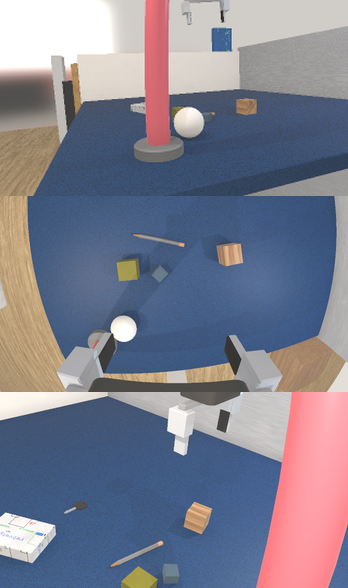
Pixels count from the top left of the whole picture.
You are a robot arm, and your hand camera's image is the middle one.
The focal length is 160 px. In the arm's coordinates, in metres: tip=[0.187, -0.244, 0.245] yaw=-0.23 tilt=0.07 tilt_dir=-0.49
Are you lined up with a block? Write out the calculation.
Block: pixel (160, 274)
Spot straight below the gripper: (164, 275)
Error right in the image ≈ -0.010 m
Error up in the image ≈ 0.003 m
Image right, in the arm's axes = (cos(yaw), sin(yaw)) = (cos(-0.23), sin(-0.23)) = (0.974, -0.228)
Image up, in the arm's axes = (-sin(yaw), cos(yaw)) = (0.228, 0.974)
Move = error right × image right + error up × image up = -0.010 × (0.974, -0.228) + 0.003 × (0.228, 0.974) = (-0.009, 0.005) m
Goal = tip + move = (0.187, -0.244) + (-0.009, 0.005) = (0.178, -0.239) m
Distance to move = √((-0.009)² + 0.005²) = 0.010 m
Lined up (within 0.02 m)? 0.010 < 0.02, so yes
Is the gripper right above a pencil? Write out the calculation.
Pencil: pixel (159, 239)
Spot straight below the gripper: (164, 275)
Error right in the image ≈ -0.011 m
Error up in the image ≈ 0.079 m
Image right, in the arm's axes = (cos(yaw), sin(yaw)) = (cos(-0.23), sin(-0.23)) = (0.974, -0.228)
Image up, in the arm's axes = (-sin(yaw), cos(yaw)) = (0.228, 0.974)
Move = error right × image right + error up × image up = -0.011 × (0.974, -0.228) + 0.079 × (0.228, 0.974) = (0.007, 0.079) m
Goal = tip + move = (0.187, -0.244) + (0.007, 0.079) = (0.194, -0.165) m
Distance to move = √(0.007² + 0.079²) = 0.079 m
Lined up (within 0.02 m)? 0.079 ≥ 0.02, so no
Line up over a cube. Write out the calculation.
Cube: pixel (128, 269)
Spot straight below the gripper: (164, 275)
Error right in the image ≈ -0.078 m
Error up in the image ≈ 0.017 m
Image right, in the arm's axes = (cos(yaw), sin(yaw)) = (cos(-0.23), sin(-0.23)) = (0.974, -0.228)
Image up, in the arm's axes = (-sin(yaw), cos(yaw)) = (0.228, 0.974)
Move = error right × image right + error up × image up = -0.078 × (0.974, -0.228) + 0.017 × (0.228, 0.974) = (-0.072, 0.034) m
Goal = tip + move = (0.187, -0.244) + (-0.072, 0.034) = (0.115, -0.210) m
Distance to move = √((-0.072)² + 0.034²) = 0.080 m
Lined up already (within 0.02 m)? 0.080 ≥ 0.02, so no
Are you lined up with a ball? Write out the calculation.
Ball: pixel (123, 328)
Spot straight below the gripper: (164, 275)
Error right in the image ≈ -0.096 m
Error up in the image ≈ -0.116 m
Image right, in the arm's axes = (cos(yaw), sin(yaw)) = (cos(-0.23), sin(-0.23)) = (0.974, -0.228)
Image up, in the arm's axes = (-sin(yaw), cos(yaw)) = (0.228, 0.974)
Move = error right × image right + error up × image up = -0.096 × (0.974, -0.228) + (-0.116) × (0.228, 0.974) = (-0.120, -0.091) m
Goal = tip + move = (0.187, -0.244) + (-0.120, -0.091) = (0.067, -0.335) m
Distance to move = √((-0.120)² + (-0.091)²) = 0.151 m
Lined up (within 0.02 m)? 0.151 ≥ 0.02, so no
